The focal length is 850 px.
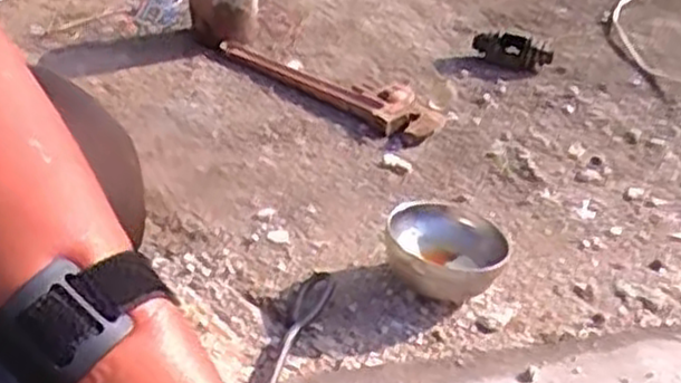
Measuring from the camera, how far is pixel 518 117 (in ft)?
4.170

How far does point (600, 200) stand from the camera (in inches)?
42.10

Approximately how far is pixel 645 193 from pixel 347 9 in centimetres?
82.3

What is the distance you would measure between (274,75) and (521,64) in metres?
0.410

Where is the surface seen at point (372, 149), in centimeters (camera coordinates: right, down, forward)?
(4.5, -6.0, 121.5)

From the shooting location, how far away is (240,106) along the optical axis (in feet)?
4.298

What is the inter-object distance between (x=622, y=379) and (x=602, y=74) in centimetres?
67.7

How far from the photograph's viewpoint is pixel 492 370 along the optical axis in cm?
82.6

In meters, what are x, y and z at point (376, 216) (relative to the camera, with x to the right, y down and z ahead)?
(0.045, 0.031, 1.062)

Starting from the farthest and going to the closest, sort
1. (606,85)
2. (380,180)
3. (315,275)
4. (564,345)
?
(606,85) > (380,180) > (315,275) > (564,345)

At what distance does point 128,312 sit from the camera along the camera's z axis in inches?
11.79

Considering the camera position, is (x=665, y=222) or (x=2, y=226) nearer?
(x=2, y=226)

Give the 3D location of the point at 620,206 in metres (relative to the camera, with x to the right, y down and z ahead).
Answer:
(0.342, 0.018, 1.056)

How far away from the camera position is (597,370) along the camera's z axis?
821 millimetres

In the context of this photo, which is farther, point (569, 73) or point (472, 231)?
point (569, 73)

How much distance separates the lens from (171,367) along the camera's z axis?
0.970 ft

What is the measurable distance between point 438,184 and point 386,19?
1.974 ft

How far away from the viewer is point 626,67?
1.377 metres

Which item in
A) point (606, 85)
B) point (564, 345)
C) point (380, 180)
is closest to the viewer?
point (564, 345)

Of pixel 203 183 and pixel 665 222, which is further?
pixel 203 183

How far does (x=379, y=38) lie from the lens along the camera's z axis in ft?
5.209

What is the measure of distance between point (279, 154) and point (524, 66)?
0.473m

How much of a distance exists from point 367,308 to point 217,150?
1.300 feet
